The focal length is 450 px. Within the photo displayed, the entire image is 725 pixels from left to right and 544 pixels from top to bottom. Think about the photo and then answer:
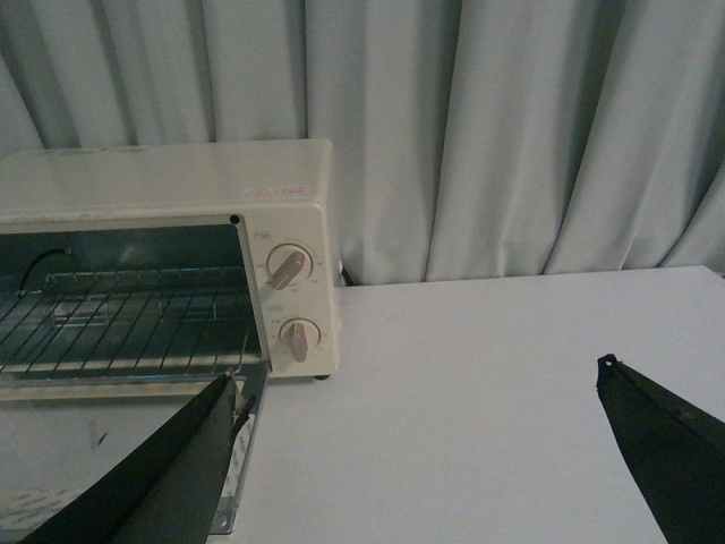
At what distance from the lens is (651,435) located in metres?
0.082

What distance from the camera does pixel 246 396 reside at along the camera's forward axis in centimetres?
38.9

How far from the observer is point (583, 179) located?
54.0 cm

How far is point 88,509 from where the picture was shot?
64mm

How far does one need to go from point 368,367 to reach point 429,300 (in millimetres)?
158

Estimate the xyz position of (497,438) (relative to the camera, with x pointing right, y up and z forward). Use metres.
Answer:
(0.120, -0.143, 0.399)

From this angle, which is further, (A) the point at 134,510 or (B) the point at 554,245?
(B) the point at 554,245

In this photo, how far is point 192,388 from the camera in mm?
410

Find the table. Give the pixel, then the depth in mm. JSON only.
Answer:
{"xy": [488, 374], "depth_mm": 470}

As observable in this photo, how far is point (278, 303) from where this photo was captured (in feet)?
1.255

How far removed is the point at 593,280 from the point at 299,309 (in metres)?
0.453

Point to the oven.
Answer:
(171, 193)

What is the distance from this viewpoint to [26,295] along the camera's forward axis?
495mm

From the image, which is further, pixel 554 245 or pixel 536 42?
pixel 554 245

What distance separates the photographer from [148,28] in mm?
437

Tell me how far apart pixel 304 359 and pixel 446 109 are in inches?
12.42

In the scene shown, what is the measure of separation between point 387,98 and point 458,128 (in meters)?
0.083

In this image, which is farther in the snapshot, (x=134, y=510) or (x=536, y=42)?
(x=536, y=42)

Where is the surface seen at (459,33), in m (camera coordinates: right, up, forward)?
(0.096, 0.243, 0.447)
